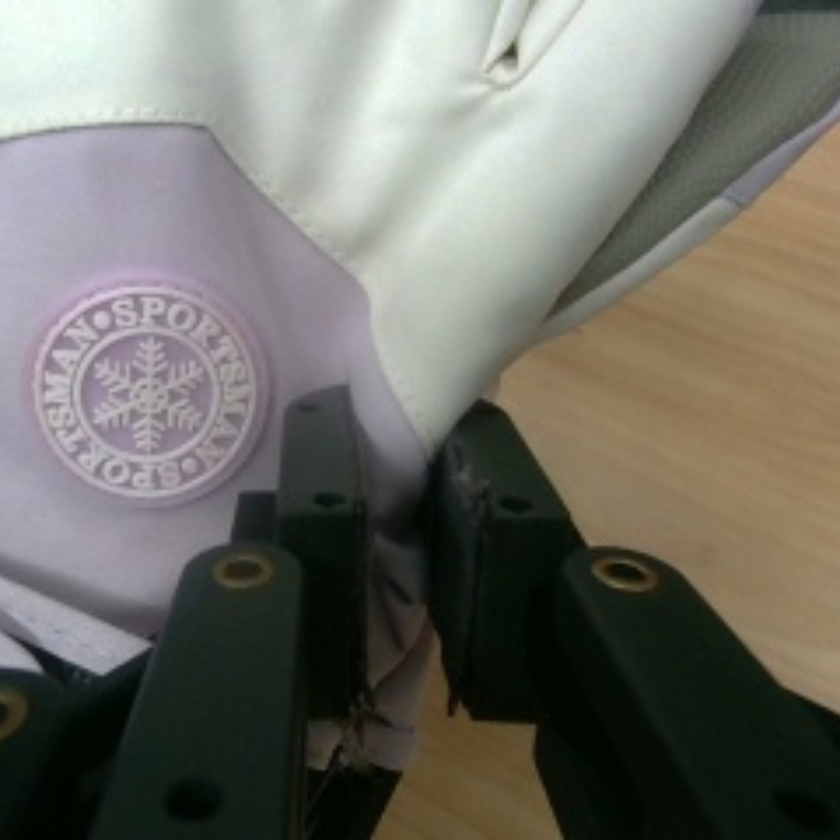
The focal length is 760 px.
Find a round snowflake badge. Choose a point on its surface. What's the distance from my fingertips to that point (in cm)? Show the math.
Where the fingertips would meet: pixel (373, 477), depth ≈ 11.2 cm
Round snowflake badge: pixel (141, 393), depth ≈ 9.1 cm
Forward = object depth − fingertip depth = 9.1 − 11.2 = -2.1 cm
Right of the fingertips ≈ -2.9 cm
Down from the fingertips ≈ -1.2 cm
Total distance = √(forward² + right² + down²) = √((-2.1)² + (-2.9)² + (-1.2)²) = 3.8 cm
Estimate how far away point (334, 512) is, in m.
0.07
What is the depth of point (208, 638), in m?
0.06
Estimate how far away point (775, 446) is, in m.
0.25
